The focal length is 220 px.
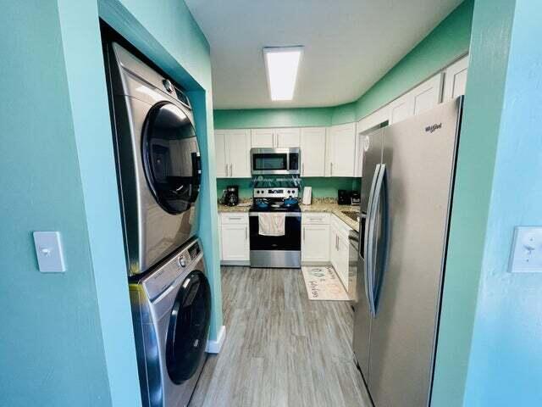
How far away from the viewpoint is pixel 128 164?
86 cm

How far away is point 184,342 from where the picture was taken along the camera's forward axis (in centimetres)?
119

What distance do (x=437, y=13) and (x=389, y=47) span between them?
0.40 m

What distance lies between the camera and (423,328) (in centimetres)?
88

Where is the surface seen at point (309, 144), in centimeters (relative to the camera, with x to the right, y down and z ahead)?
(62, -94, 347)

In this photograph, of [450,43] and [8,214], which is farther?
[450,43]

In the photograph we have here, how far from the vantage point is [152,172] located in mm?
940

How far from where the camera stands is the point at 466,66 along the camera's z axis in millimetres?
1257

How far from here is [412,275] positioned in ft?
3.08

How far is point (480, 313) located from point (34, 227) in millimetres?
1297

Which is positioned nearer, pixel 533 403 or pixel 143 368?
pixel 533 403

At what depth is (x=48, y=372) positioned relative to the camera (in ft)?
2.17

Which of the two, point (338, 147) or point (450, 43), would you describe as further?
point (338, 147)

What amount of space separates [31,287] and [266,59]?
204 centimetres

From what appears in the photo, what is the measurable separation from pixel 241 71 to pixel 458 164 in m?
2.06

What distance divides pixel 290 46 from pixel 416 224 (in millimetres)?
1613

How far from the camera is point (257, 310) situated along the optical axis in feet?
7.64

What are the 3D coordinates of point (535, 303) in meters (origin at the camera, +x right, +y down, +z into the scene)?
(0.79, 0.30, 0.65)

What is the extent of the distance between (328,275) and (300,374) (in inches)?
64.1

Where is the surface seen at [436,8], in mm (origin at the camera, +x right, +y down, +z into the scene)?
(1006, -1181, 1317)

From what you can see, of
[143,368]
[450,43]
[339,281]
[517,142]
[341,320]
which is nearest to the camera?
[517,142]

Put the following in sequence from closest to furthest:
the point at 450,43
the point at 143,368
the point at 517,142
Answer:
1. the point at 517,142
2. the point at 143,368
3. the point at 450,43

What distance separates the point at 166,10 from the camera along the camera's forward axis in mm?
1033
